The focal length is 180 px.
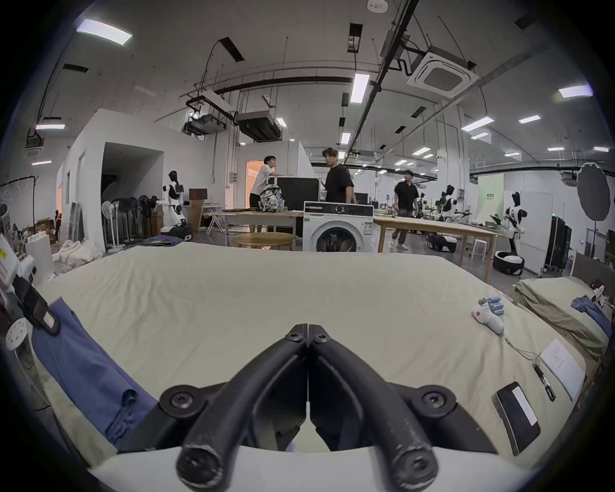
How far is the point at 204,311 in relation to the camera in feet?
1.349

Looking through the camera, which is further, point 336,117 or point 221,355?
point 336,117

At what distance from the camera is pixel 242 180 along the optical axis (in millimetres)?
6303

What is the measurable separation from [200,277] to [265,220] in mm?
1116

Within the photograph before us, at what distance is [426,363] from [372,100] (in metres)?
5.224

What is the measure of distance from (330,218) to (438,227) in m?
1.022

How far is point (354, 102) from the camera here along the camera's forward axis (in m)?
3.452

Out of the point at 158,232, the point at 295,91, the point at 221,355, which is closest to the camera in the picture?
the point at 221,355

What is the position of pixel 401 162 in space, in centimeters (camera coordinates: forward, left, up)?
(727.3, -445.6, 393.7)

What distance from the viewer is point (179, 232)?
3.142m

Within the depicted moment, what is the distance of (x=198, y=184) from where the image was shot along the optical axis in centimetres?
512.9

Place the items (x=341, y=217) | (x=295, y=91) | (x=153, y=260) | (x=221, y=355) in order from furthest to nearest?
(x=295, y=91) > (x=341, y=217) > (x=153, y=260) > (x=221, y=355)

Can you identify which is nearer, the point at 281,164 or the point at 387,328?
the point at 387,328

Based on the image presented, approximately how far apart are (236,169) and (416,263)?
685.0cm

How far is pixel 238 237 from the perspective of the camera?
1.959m

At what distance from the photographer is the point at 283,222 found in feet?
5.493

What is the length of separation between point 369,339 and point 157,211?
5429mm

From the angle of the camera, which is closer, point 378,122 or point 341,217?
point 341,217

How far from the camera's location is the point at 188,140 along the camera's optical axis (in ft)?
14.226

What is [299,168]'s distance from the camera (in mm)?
6268

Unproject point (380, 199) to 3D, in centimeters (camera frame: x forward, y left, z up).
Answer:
(766.6, -330.9, 209.8)

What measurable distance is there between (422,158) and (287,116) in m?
6.718

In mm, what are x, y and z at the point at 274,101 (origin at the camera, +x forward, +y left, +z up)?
(5860, 1368, 5917)
